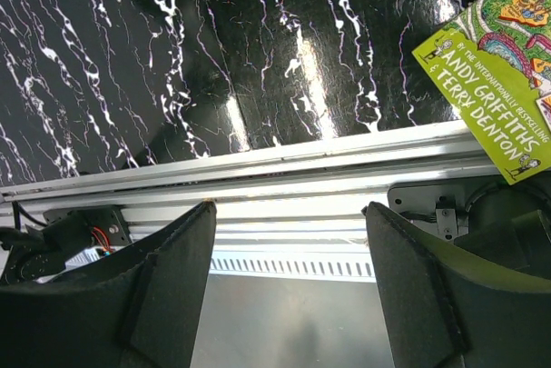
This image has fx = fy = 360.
the lime-green book located at (x=503, y=62) L/R of the fingertips = Right.
the lime-green book located at (x=503, y=62) along-axis distance ahead of gripper = 13.5 cm.
